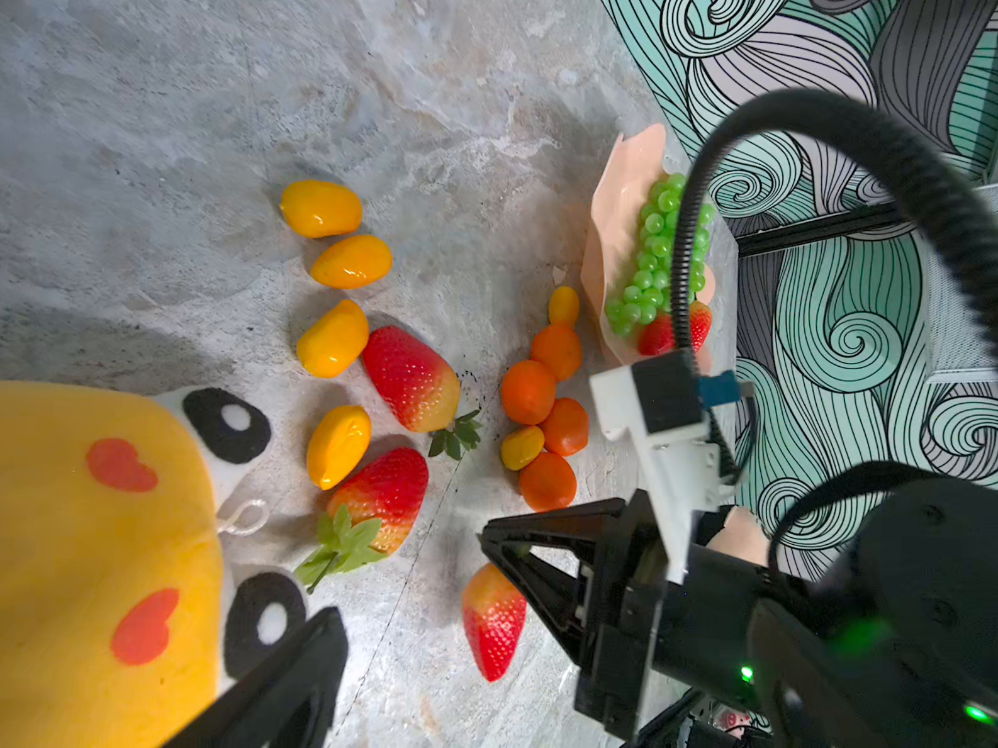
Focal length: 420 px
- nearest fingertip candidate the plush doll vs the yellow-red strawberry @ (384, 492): the plush doll
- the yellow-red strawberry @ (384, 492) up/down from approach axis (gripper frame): 0.048 m down
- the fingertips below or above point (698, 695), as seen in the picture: above
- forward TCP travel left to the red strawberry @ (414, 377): 0.139 m
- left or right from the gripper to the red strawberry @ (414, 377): left
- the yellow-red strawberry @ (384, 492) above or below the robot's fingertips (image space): above
